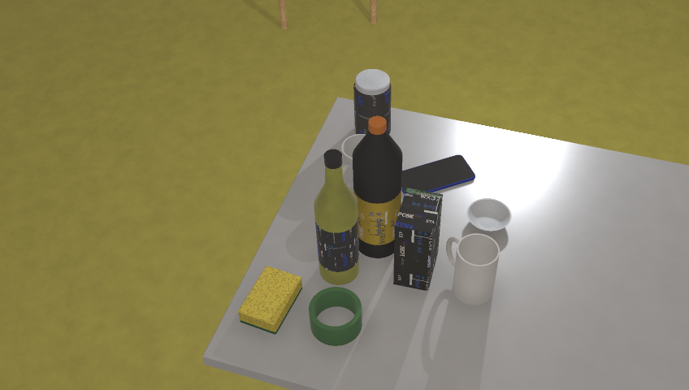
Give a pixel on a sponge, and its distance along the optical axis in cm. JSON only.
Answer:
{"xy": [270, 300], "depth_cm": 149.8}

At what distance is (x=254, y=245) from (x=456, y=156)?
111.3 cm

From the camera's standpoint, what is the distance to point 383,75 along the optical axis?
1.75 m

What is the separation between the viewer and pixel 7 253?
2.73 metres

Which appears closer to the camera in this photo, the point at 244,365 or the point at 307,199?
the point at 244,365

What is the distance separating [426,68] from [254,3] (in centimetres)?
87.1

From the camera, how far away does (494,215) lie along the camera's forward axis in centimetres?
166.0

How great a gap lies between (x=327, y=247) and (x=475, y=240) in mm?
267

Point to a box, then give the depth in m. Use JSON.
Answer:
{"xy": [417, 239], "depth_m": 1.443}

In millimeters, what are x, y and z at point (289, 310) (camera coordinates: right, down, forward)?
(-100, 211, 1520)

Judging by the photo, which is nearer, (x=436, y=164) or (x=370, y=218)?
(x=370, y=218)

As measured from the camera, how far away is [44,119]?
3.18m

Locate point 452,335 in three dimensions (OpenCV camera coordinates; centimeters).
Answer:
(19.1, 25.0, 147.4)

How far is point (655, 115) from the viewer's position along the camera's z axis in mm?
3091

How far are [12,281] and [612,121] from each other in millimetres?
2159

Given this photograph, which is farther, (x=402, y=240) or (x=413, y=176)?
(x=413, y=176)

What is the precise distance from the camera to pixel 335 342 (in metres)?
1.46

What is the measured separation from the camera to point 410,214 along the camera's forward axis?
4.763 ft

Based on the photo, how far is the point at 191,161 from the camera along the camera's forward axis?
118.07 inches
